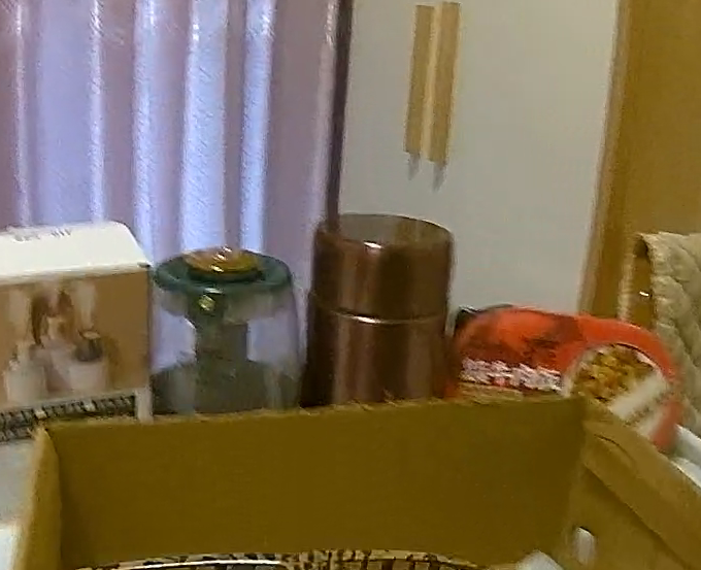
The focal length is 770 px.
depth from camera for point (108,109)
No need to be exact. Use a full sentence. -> Measured from the camera, point (108,109) is 131 centimeters away.
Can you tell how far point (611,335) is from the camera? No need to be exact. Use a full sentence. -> The image puts point (611,335) at a depth of 61 centimeters.
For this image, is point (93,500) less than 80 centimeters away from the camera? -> Yes.
